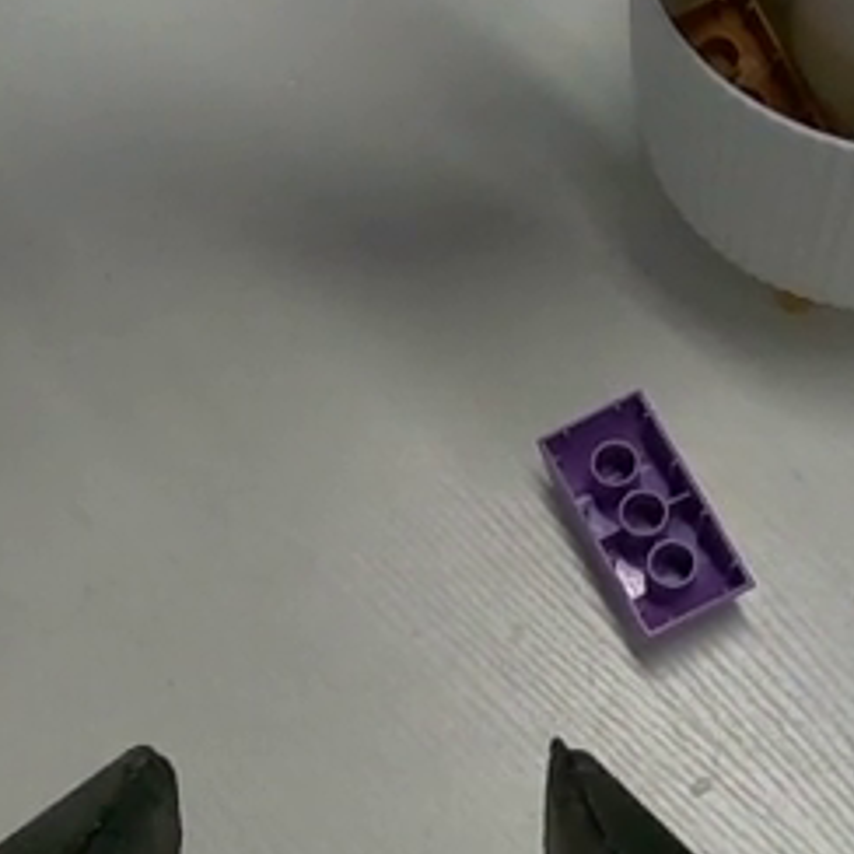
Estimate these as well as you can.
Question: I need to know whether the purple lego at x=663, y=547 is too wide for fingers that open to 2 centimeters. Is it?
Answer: Yes

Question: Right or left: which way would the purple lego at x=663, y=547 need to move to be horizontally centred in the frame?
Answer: Left

